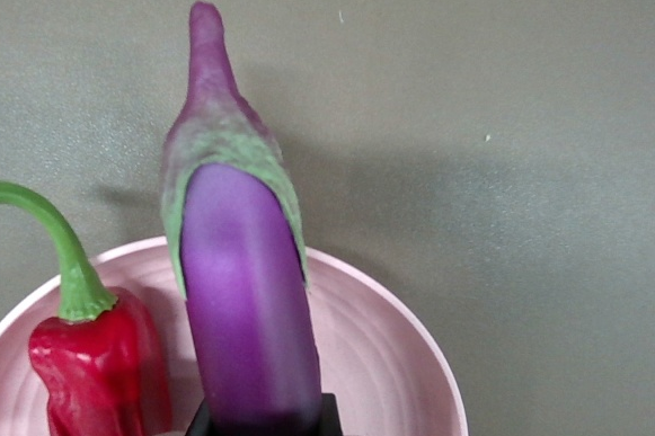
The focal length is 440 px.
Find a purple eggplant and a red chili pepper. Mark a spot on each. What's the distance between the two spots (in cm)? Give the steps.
Purple eggplant: at (230, 210), depth ~ 10.3 cm
Red chili pepper: at (97, 356), depth ~ 13.4 cm
Difference across the image ~ 6.2 cm
Depth difference = 13.4 - 10.3 = 3.1 cm
Total distance = sqrt(difference across the image**2 + depth difference**2) = sqrt(6.2**2 + 3.1**2) = 6.9 cm
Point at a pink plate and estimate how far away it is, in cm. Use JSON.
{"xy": [388, 373], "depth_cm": 18.4}
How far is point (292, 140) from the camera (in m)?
0.171
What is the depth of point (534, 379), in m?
0.205
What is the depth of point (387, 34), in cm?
16.7
